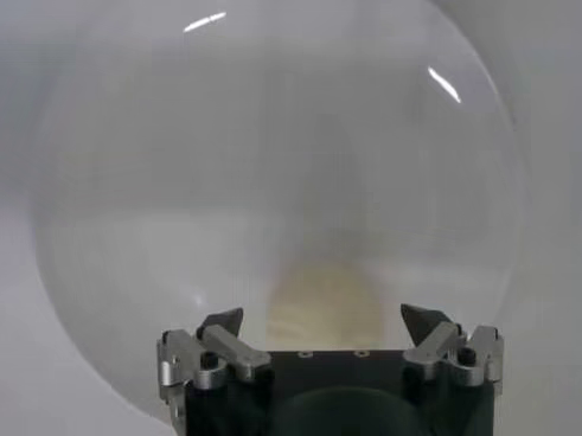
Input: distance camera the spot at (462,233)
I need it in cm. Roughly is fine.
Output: Roughly 27 centimetres.
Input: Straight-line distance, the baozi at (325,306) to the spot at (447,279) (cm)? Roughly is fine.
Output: Estimated: 9 centimetres.
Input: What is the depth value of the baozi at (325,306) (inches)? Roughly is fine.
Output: The depth is 11 inches.
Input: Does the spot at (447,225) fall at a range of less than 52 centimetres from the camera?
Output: Yes.
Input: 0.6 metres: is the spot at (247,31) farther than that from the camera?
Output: No.
